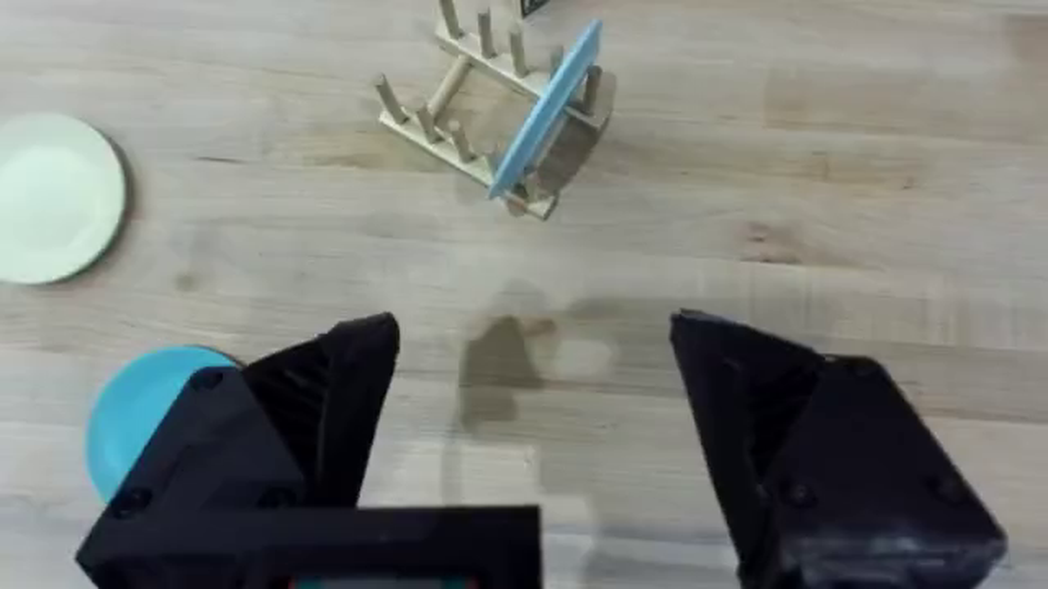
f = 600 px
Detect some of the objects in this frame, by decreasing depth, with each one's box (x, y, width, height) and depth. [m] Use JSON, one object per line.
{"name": "white plate", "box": [0, 113, 126, 172], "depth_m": 0.401}
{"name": "blue plate", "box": [87, 347, 149, 154], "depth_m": 0.381}
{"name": "blue plate", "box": [488, 21, 115, 177], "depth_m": 0.290}

